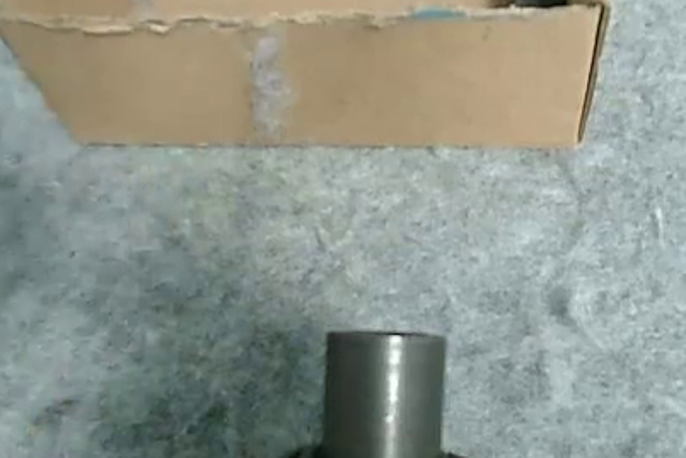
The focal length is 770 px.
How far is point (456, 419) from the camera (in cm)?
18.6
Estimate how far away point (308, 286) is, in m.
0.206
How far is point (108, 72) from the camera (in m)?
0.202
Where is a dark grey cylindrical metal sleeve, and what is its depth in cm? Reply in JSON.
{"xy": [386, 376], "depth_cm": 10.6}
